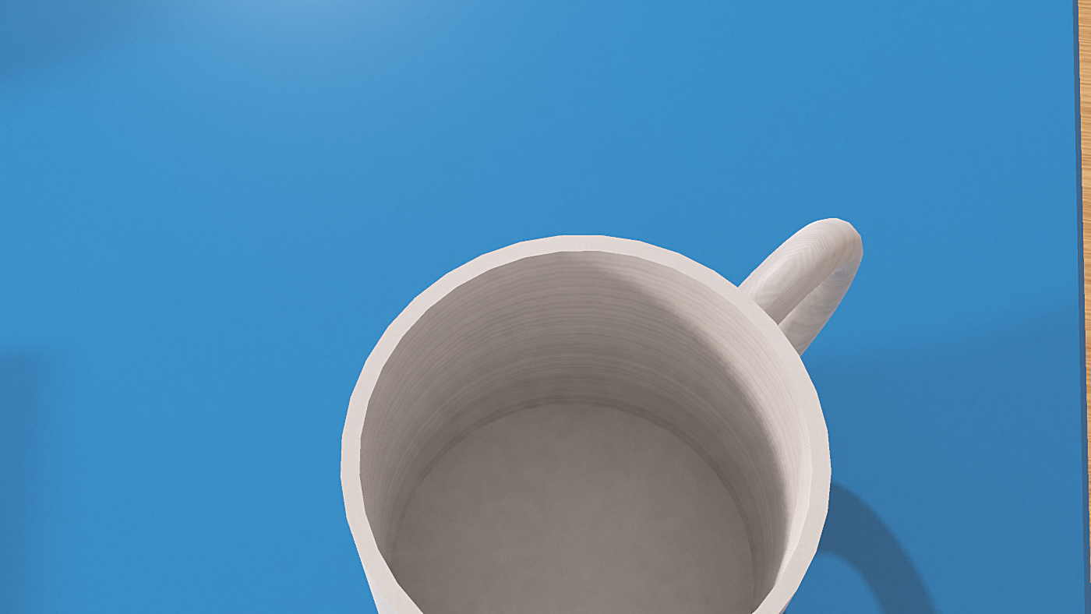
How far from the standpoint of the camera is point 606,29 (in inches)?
15.28

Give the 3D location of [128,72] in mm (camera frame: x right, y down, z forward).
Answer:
(-97, -54, 382)

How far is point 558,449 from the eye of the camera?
341 millimetres

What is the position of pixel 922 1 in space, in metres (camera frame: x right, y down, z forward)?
(0.090, -0.073, 0.392)

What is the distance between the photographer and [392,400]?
0.934 ft

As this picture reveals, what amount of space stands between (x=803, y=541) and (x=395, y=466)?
0.085 meters

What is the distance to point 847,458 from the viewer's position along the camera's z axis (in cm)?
34.5

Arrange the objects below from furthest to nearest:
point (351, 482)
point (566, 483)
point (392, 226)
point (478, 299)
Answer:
point (392, 226)
point (566, 483)
point (478, 299)
point (351, 482)

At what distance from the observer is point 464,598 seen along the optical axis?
32.8 centimetres

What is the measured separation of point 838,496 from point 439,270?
0.099 metres

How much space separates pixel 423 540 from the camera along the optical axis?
1.090 ft

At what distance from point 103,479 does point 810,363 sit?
151 millimetres

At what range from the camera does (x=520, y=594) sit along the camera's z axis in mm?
328

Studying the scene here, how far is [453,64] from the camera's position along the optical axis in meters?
0.384

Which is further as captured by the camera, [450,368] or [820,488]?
[450,368]

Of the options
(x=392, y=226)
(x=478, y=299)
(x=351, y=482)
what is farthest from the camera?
(x=392, y=226)

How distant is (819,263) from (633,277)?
0.033 meters

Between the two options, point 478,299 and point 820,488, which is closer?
point 820,488

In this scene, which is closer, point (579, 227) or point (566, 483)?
point (566, 483)

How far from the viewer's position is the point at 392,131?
1.234ft

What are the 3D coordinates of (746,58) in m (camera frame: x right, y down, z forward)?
(0.047, -0.058, 0.385)

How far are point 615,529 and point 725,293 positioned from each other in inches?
3.04

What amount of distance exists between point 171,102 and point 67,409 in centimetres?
7.7
